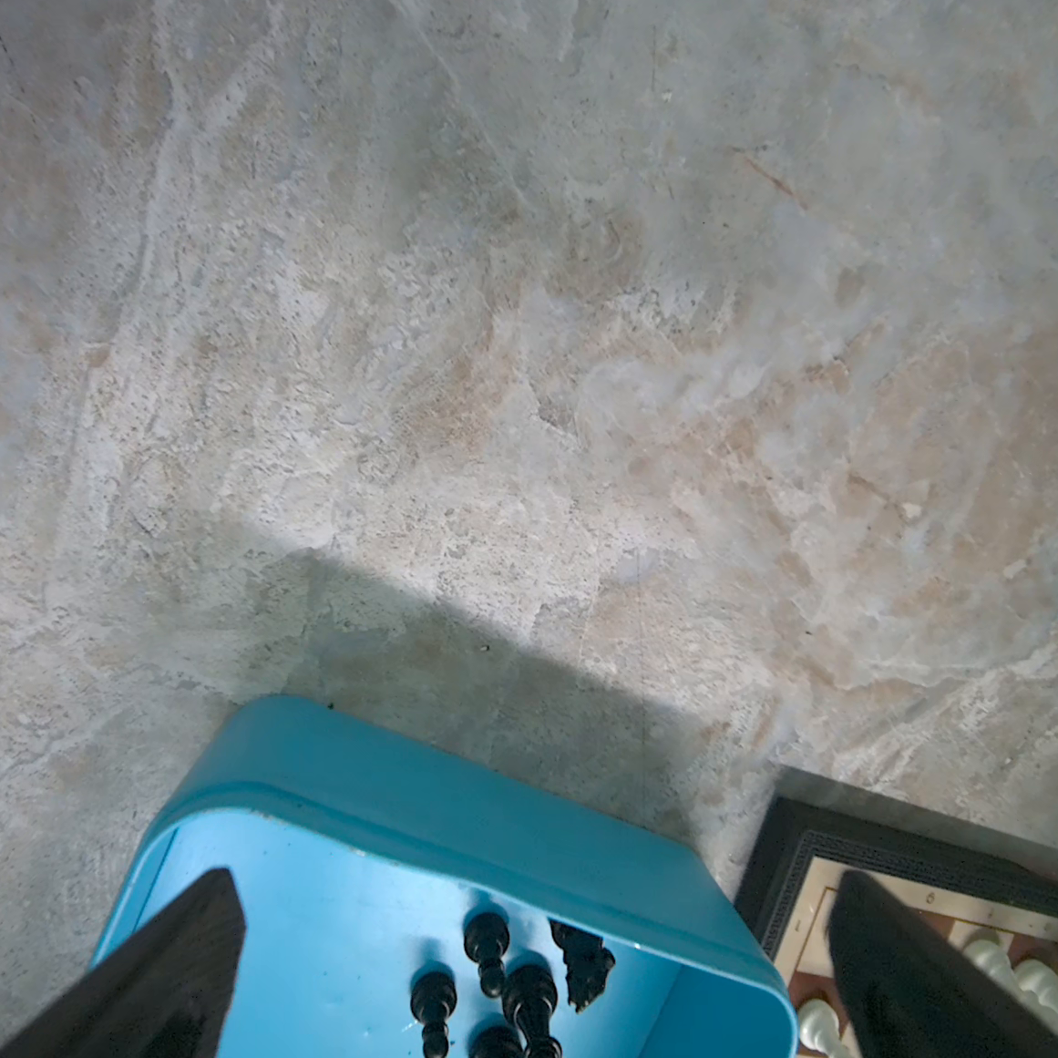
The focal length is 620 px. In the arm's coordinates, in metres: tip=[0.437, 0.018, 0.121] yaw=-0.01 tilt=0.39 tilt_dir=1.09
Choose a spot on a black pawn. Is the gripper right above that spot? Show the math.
Black pawn: pixel (488, 935)
Where the gripper would land: (467, 669)
Offset right in the picture ≈ 0.005 m
Offset up in the picture ≈ -0.086 m
Picture right, in the arm's axes = (cos(yaw), sin(yaw)) = (cos(-0.01), sin(-0.01)) = (1.000, -0.010)
Picture up, in the arm's axes = (-sin(yaw), cos(yaw)) = (0.010, 1.000)
Move = offset right × picture right + offset up × picture up = 0.005 × (1.000, -0.010) + (-0.086) × (0.010, 1.000) = (0.004, -0.086) m
Goal = tip + move = (0.437, 0.018) + (0.004, -0.086) = (0.441, -0.068) m
Distance to move = √(0.004² + (-0.086)²) = 0.086 m
Lined up (within 0.02 m)? 0.086 ≥ 0.02, so no
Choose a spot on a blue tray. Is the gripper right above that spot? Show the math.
Blue tray: pixel (392, 810)
Where the gripper would land: (467, 669)
Offset right in the picture ≈ -0.024 m
Offset up in the picture ≈ -0.021 m
Picture right, in the arm's axes = (cos(yaw), sin(yaw)) = (cos(-0.01), sin(-0.01)) = (1.000, -0.010)
Picture up, in the arm's axes = (-sin(yaw), cos(yaw)) = (0.010, 1.000)
Move = offset right × picture right + offset up × picture up = -0.024 × (1.000, -0.010) + (-0.021) × (0.010, 1.000) = (-0.024, -0.021) m
Goal = tip + move = (0.437, 0.018) + (-0.024, -0.021) = (0.413, -0.003) m
Distance to move = √((-0.024)² + (-0.021)²) = 0.032 m
Lined up (within 0.02 m)? 0.032 ≥ 0.02, so no
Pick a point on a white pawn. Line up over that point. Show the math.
White pawn: pixel (816, 1019)
Where the gripper would land: (467, 669)
Offset right in the picture ≈ 0.123 m
Offset up in the picture ≈ -0.126 m
Picture right, in the arm's axes = (cos(yaw), sin(yaw)) = (cos(-0.01), sin(-0.01)) = (1.000, -0.010)
Picture up, in the arm's axes = (-sin(yaw), cos(yaw)) = (0.010, 1.000)
Move = offset right × picture right + offset up × picture up = 0.123 × (1.000, -0.010) + (-0.126) × (0.010, 1.000) = (0.122, -0.127) m
Goal = tip + move = (0.437, 0.018) + (0.122, -0.127) = (0.559, -0.109) m
Distance to move = √(0.122² + (-0.127)²) = 0.176 m
Lined up to begin with (within 0.02 m)? 0.176 ≥ 0.02, so no
